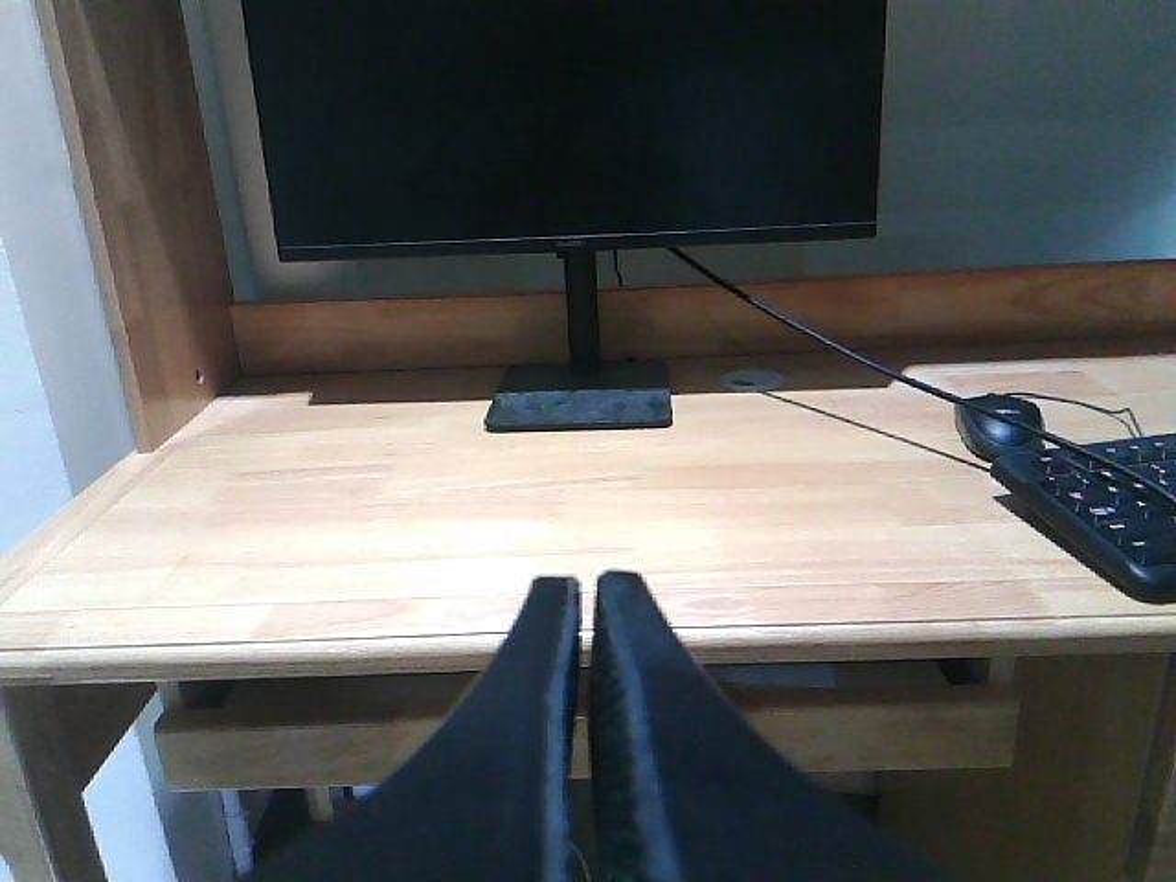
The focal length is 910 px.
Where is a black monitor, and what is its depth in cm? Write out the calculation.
Pixel: (561, 120)
Endpoints: (272, 215), (875, 215)
Size in pixels = 875 - 272 = 603 px
True size ≈ 52.7 cm
Depth = focal length * true size / size in pixels = 910 * 52.7 / 603 = 79.5 cm
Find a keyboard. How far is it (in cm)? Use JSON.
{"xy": [1101, 508], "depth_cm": 57.5}
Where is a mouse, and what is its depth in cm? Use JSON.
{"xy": [998, 423], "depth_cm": 71.7}
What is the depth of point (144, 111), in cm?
80.9
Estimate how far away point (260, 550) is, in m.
0.634
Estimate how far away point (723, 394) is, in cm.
87.9
